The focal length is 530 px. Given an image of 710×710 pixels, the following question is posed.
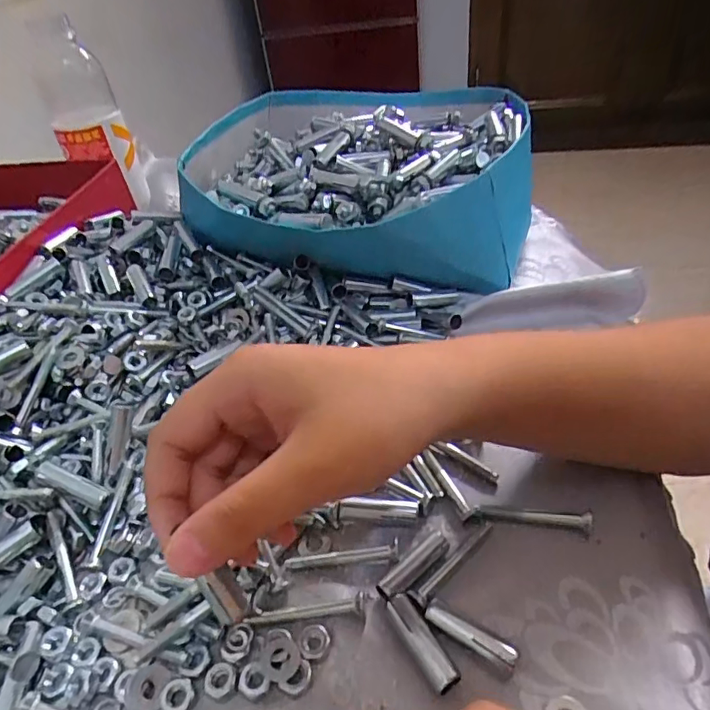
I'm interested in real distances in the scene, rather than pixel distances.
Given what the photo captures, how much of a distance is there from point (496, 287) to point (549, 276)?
0.056m

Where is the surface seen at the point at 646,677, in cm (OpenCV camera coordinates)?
(11.5, 12.7, 20.9)

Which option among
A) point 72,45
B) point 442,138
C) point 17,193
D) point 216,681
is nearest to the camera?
point 216,681

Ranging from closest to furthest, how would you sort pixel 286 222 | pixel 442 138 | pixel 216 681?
pixel 216 681 < pixel 286 222 < pixel 442 138

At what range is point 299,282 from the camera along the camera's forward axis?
0.390 metres

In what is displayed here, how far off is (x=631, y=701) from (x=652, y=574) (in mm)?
57

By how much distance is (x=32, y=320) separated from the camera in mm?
339

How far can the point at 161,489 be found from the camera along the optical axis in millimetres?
187

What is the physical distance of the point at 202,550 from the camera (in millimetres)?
169

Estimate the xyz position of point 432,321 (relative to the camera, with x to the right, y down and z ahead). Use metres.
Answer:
(0.055, -0.023, 0.374)

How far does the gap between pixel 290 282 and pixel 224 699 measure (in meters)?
0.255

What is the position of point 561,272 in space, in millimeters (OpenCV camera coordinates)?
(165, -66, 424)

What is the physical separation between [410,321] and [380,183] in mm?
99

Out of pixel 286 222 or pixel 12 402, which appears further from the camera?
pixel 286 222

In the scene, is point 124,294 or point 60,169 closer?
point 124,294

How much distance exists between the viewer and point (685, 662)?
0.695ft

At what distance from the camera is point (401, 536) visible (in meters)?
0.265

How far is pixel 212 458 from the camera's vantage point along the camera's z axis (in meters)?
0.203

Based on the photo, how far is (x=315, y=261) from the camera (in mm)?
396

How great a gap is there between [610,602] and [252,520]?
16.8 centimetres

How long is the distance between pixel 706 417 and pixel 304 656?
0.702 feet

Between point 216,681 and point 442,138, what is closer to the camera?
point 216,681

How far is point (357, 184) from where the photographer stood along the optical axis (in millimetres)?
368
